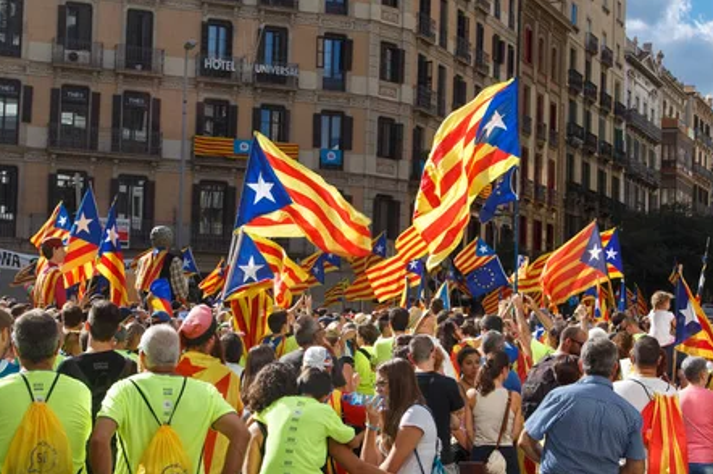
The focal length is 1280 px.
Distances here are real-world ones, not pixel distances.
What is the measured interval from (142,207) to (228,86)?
4.93 metres

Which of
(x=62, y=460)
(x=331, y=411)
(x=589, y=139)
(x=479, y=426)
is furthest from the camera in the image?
(x=589, y=139)

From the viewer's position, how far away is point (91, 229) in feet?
58.7

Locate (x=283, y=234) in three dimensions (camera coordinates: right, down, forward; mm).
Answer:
(-675, -22, 11786)

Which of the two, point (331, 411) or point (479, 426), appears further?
point (479, 426)

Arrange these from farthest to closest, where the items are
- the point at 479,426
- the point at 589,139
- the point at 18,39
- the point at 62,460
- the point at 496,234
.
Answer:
the point at 589,139
the point at 496,234
the point at 18,39
the point at 479,426
the point at 62,460

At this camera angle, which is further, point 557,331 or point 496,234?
point 496,234

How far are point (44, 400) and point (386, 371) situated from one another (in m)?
2.17

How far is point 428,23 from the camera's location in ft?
153

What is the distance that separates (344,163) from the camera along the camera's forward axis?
4403 cm

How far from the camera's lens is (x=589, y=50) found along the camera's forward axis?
6597 centimetres

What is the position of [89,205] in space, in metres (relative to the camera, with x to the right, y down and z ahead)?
(-3.67, -0.43, 17.69)

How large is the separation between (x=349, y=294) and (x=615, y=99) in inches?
2017

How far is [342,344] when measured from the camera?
38.8ft

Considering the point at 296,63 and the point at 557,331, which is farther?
the point at 296,63

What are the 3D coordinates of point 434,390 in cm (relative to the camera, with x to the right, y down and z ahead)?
(51, 101, 837)

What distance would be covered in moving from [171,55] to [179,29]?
90 centimetres

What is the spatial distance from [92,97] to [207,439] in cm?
3569

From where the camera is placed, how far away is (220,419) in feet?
18.9

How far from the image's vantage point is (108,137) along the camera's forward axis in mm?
41262

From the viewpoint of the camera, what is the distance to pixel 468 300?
4632cm

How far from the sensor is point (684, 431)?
8.46m

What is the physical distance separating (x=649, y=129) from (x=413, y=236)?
66.5 meters
